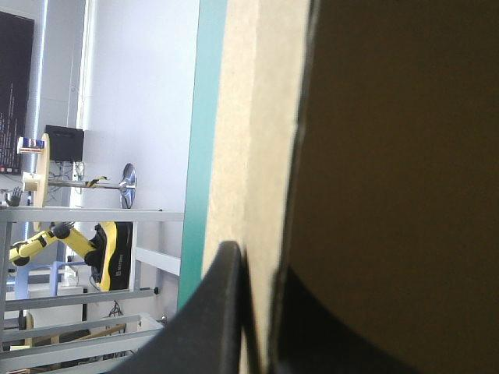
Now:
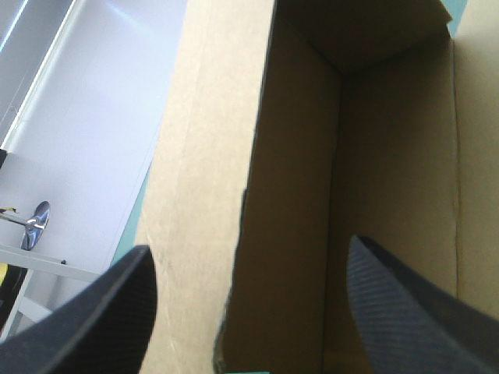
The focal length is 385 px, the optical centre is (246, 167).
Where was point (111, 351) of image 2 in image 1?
on the gripper
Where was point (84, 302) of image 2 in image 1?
on the gripper
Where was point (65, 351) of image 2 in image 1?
on the gripper
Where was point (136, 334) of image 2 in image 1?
on the gripper
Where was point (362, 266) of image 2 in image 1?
on the gripper
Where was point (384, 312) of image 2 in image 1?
on the gripper
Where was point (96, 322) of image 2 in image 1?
on the gripper
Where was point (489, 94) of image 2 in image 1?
out of view
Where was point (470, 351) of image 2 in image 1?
on the gripper
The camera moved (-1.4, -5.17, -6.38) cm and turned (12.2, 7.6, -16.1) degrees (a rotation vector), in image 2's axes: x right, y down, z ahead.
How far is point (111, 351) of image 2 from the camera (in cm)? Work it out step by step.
Match in image 1: it moves with the camera, so can't triangulate
Depth by eye ~ 8.6 cm
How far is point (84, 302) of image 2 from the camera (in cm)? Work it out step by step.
Match in image 1: it moves with the camera, so can't triangulate
Depth by eye ~ 8.4 cm
